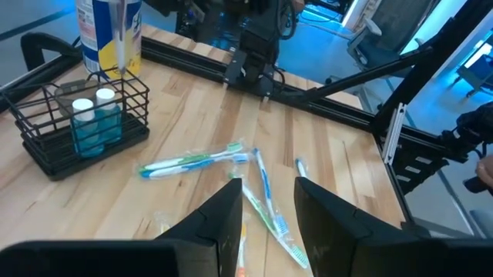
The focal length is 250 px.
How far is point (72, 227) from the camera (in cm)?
30.2
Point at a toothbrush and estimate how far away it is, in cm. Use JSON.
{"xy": [233, 147], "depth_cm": 46.9}
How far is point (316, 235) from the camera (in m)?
0.081
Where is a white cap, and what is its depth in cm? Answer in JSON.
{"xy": [82, 104], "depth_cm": 31.1}
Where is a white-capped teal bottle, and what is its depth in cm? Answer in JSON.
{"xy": [88, 142], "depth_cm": 34.4}
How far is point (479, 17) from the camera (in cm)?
44.0
